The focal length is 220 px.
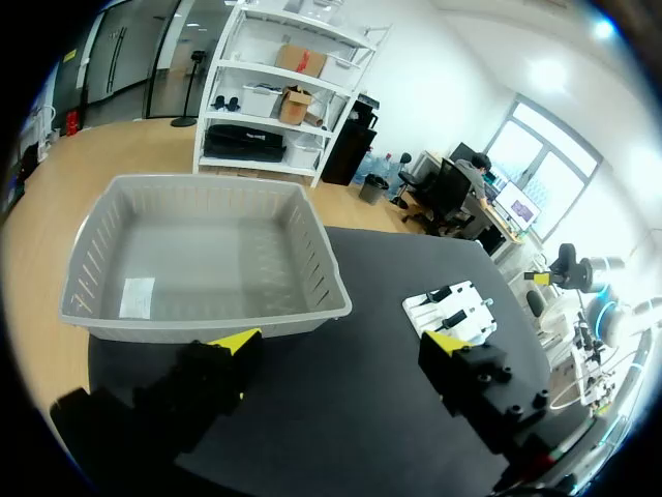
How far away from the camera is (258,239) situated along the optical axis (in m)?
0.345

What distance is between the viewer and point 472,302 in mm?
468

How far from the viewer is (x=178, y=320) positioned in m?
0.203

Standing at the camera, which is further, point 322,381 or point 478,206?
point 478,206

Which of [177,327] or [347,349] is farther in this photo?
[347,349]

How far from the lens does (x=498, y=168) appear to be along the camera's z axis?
2407mm

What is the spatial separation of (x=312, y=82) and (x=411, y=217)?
172.7 centimetres

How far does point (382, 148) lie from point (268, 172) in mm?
1340

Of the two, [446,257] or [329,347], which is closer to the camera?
[329,347]

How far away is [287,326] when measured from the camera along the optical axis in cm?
22.2

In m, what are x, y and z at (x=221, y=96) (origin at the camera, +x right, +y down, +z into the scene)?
(-0.906, -1.190, 1.153)

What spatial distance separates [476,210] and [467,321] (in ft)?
7.310

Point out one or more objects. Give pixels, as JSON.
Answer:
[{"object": "grey box", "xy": [207, 316]}]

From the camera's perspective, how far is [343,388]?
0.230 metres

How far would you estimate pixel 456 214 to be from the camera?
1920 millimetres

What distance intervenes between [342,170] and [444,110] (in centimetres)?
156.6

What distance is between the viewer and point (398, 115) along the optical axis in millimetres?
2030

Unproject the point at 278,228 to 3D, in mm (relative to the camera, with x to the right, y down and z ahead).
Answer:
(-112, -45, 381)
